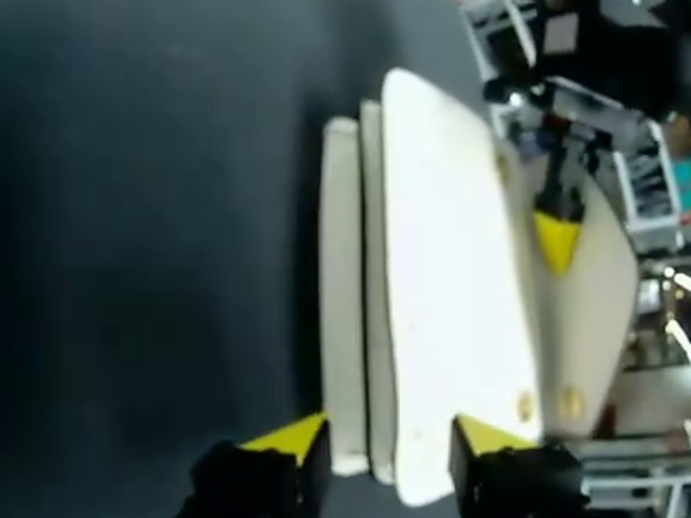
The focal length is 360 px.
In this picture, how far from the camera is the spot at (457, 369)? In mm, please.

about 154 mm

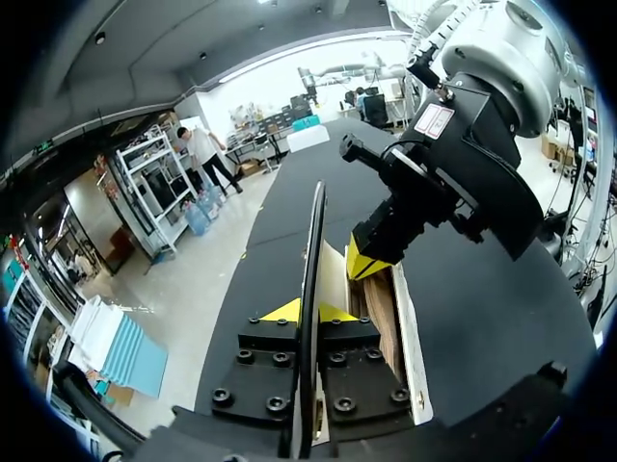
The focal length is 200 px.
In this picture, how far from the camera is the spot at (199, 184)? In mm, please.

about 3934 mm

